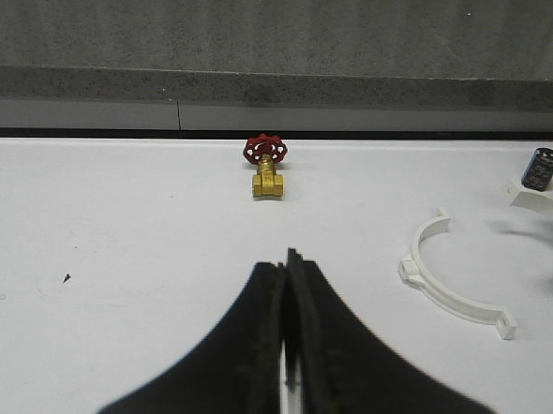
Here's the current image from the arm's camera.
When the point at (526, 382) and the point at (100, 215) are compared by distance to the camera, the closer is the point at (526, 382).
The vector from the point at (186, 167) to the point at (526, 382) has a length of 15.8 in.
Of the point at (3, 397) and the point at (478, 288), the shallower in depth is the point at (3, 397).
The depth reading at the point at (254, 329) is 3.3 in.
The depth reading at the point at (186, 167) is 21.8 in.
